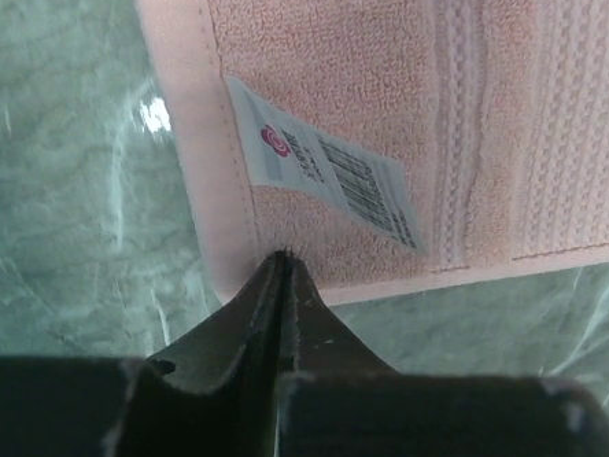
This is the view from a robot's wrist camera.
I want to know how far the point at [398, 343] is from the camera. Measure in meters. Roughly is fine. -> 0.17
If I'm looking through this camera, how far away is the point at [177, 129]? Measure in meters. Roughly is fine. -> 0.13
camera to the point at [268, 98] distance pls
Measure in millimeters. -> 125
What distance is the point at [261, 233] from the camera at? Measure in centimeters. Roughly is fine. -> 15
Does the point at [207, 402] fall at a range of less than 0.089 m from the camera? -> Yes
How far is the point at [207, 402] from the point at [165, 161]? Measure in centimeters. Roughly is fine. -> 10
